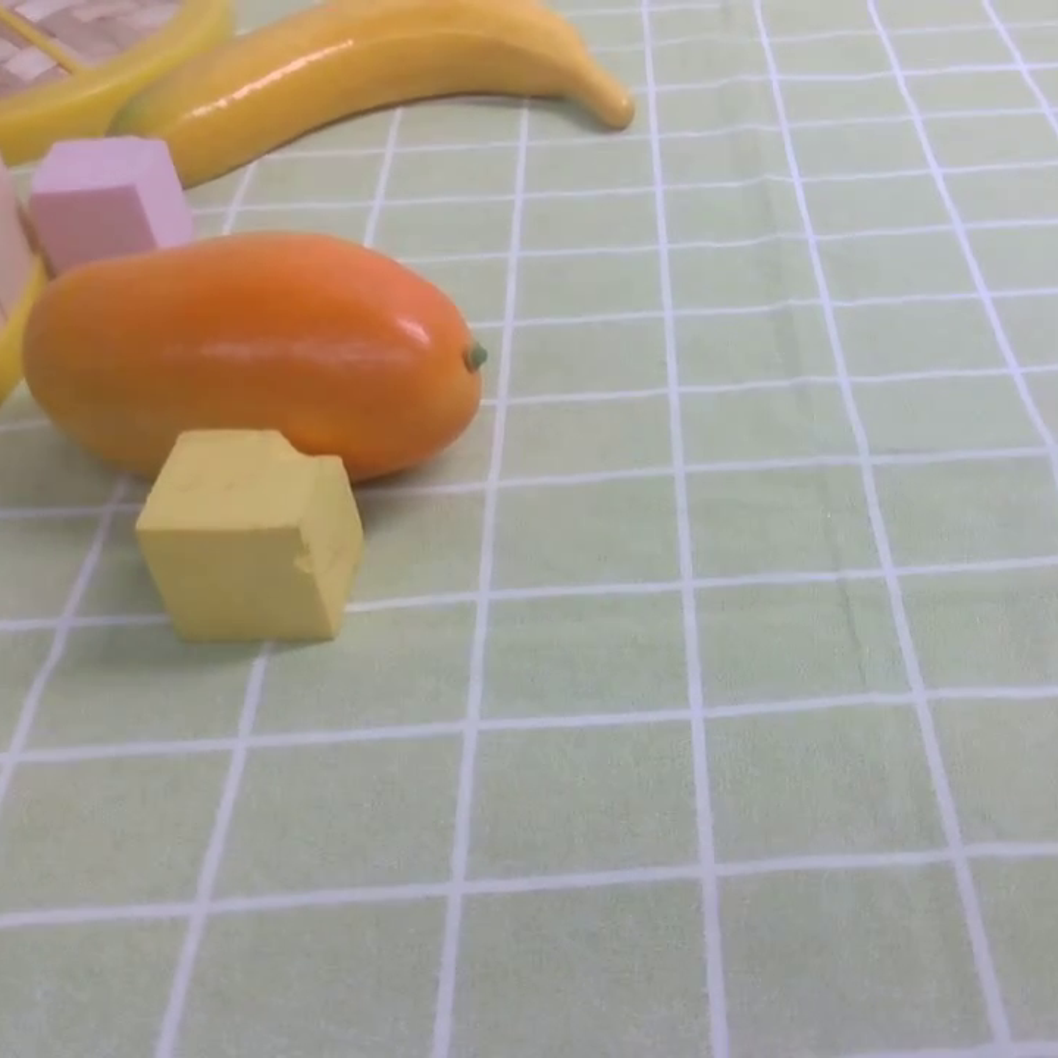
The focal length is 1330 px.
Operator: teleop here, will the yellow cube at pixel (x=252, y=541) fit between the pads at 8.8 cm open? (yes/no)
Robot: yes
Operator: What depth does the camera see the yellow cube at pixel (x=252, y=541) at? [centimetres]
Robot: I'd say 29.5 cm.
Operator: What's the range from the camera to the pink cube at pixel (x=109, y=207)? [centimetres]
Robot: Close to 41.0 cm.
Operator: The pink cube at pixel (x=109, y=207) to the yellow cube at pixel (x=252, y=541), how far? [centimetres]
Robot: 17.5 cm
